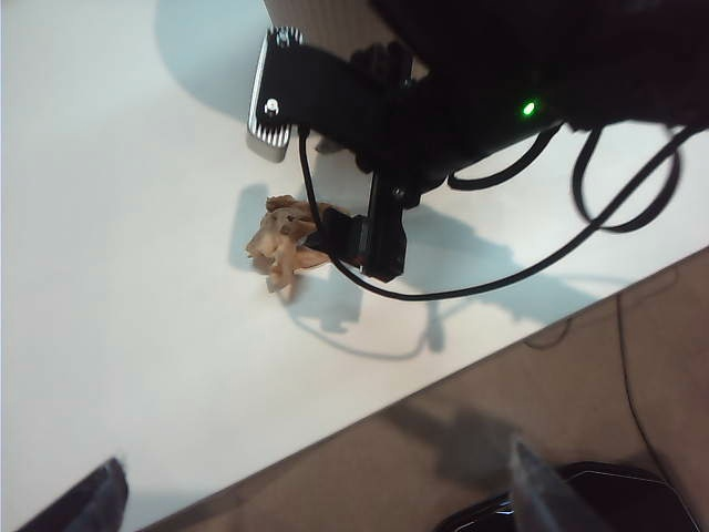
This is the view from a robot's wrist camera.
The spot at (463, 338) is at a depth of 41.7 centimeters.
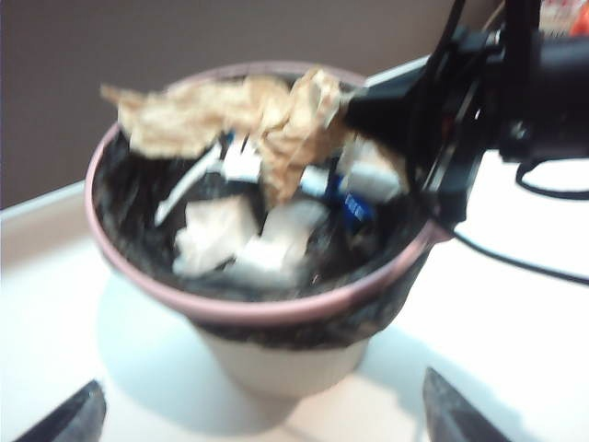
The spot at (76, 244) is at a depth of 58.8 centimeters.
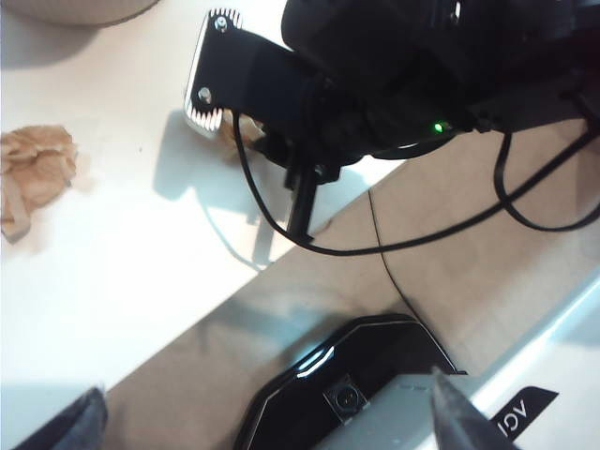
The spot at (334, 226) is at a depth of 113.2 centimeters.
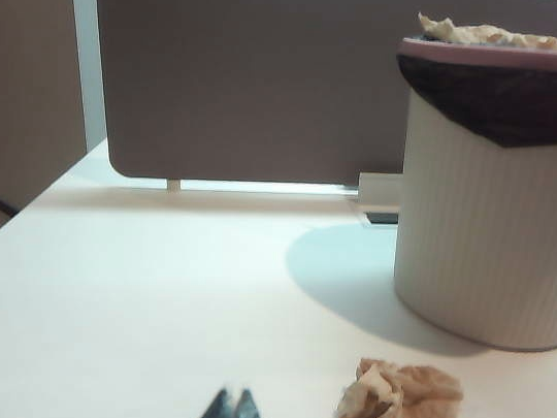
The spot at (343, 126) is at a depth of 78.5 centimeters.
